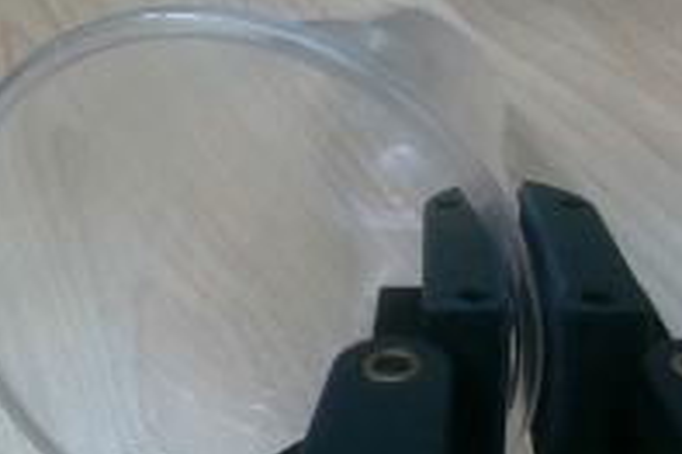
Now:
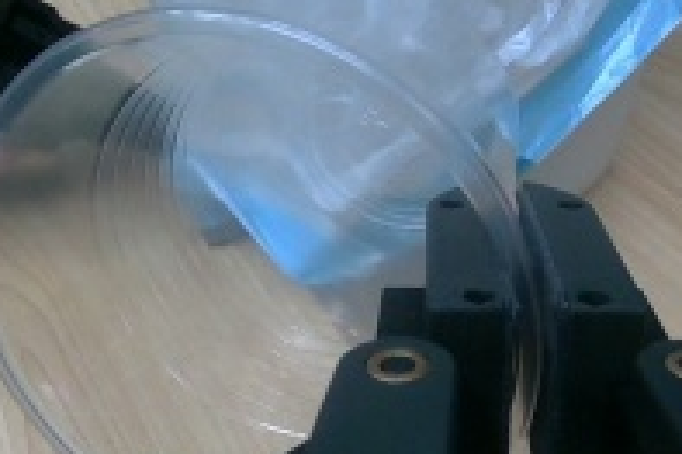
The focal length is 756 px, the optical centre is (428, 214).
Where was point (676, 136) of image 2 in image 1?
out of view
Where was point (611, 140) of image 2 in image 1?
out of view
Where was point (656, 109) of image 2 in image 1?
out of view
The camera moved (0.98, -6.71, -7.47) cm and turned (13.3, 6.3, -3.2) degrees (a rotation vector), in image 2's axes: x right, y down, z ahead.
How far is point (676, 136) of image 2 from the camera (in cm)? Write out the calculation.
Same point in image 1: out of view, so can't triangulate
Estimated depth ~ 39.1 cm
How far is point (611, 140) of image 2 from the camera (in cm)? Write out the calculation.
Same point in image 1: out of view, so can't triangulate
Estimated depth ~ 33.9 cm
